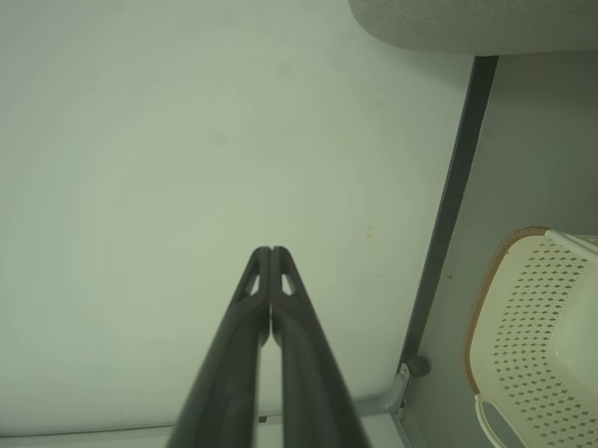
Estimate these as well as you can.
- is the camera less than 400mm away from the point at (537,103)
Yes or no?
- no
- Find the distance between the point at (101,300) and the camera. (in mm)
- 686mm
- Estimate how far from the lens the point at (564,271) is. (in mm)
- 453mm
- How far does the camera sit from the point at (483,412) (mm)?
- 455mm
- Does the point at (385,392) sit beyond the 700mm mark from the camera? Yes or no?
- yes
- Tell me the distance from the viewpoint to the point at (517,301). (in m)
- 0.474m
